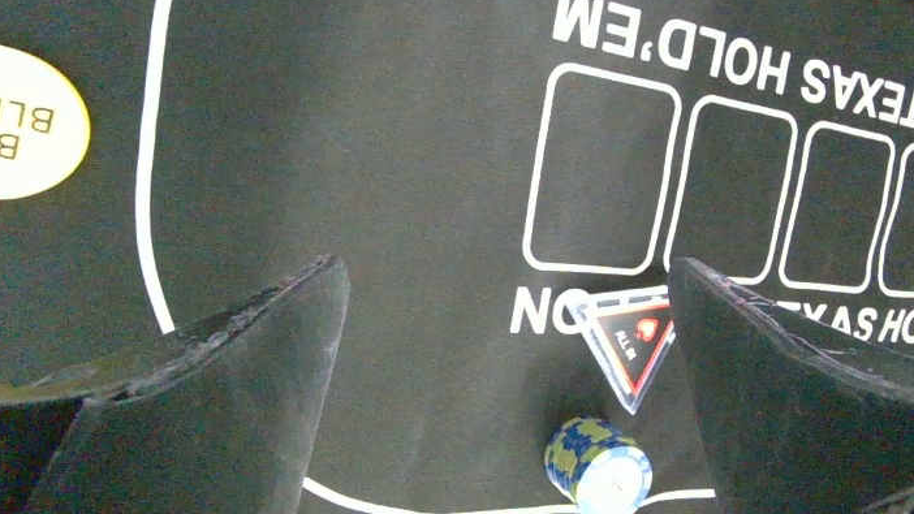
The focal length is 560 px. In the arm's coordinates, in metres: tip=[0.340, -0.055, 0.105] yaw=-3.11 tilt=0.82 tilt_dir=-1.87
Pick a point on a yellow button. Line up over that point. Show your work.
Yellow button: pixel (22, 117)
Spot straight below the gripper: (429, 219)
Error right in the image ≈ -0.138 m
Error up in the image ≈ 0.041 m
Image right, in the arm's axes = (cos(yaw), sin(yaw)) = (cos(-3.11), sin(-3.11)) = (-1.000, -0.032)
Image up, in the arm's axes = (-sin(yaw), cos(yaw)) = (0.032, -1.000)
Move = error right × image right + error up × image up = -0.138 × (-1.000, -0.032) + 0.041 × (0.032, -1.000) = (0.139, -0.037) m
Goal = tip + move = (0.340, -0.055) + (0.139, -0.037) = (0.479, -0.092) m
Length of the move = √(0.139² + (-0.037)²) = 0.144 m
Lined up already (within 0.02 m)? 0.144 ≥ 0.02, so no
